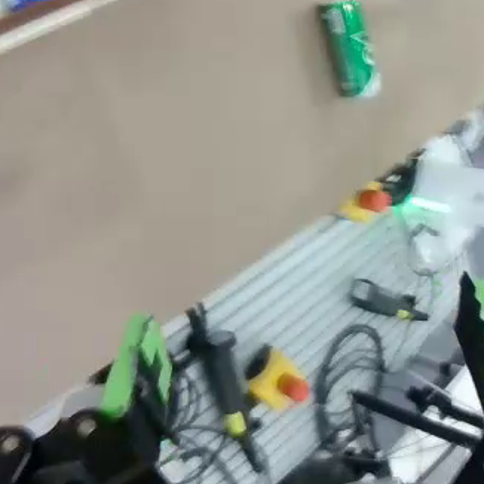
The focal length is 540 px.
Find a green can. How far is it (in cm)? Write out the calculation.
Location: (342, 15)
Endpoints: (337, 1), (363, 97)
Span in the image = √((363 - 337)² + (97 - 1)²) = 99 px
Actual span ≈ 13.1 cm
Depth = focal length · actual span / span in the image = 540 · 13.1 / 99 = 71.5 cm
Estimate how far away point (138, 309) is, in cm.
56.6
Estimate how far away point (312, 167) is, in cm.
71.0
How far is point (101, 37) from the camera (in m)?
0.507
